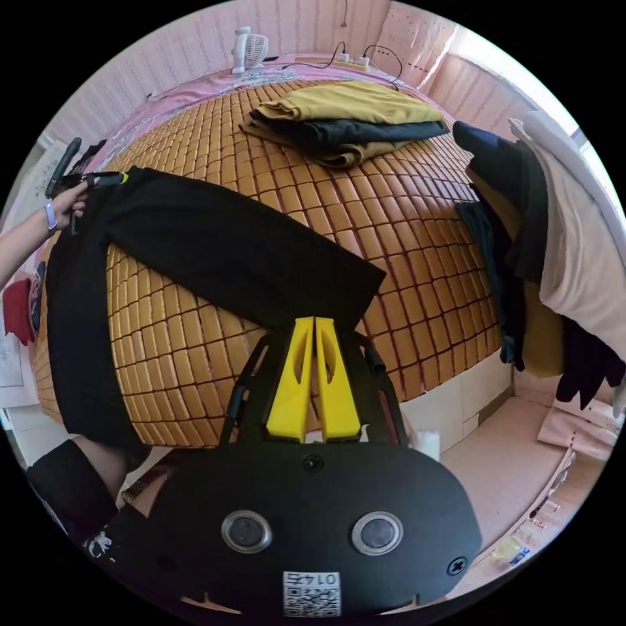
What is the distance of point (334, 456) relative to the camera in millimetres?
45

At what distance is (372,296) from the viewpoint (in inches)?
6.51

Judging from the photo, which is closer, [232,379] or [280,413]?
[280,413]

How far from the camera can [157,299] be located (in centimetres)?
15.8

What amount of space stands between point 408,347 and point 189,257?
241mm

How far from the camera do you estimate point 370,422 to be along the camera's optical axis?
2.29 inches

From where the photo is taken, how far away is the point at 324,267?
0.540 feet

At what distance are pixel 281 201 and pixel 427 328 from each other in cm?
20.2

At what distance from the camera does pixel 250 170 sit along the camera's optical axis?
17.5 cm

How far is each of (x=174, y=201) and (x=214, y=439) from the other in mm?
290

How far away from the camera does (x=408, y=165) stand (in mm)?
185

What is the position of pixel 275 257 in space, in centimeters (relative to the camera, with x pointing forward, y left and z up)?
(16.3, 3.6, 5.7)

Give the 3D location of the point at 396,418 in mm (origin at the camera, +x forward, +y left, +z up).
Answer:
(60, -32, -38)

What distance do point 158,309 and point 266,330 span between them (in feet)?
0.421

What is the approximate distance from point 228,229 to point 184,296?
83 millimetres

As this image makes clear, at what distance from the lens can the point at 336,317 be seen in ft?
0.532

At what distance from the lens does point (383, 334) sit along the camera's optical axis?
0.163 meters

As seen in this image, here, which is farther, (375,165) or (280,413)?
(375,165)

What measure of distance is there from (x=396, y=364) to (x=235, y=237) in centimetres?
20.1

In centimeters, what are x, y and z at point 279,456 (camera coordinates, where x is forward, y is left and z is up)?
(4.5, 1.0, -4.1)
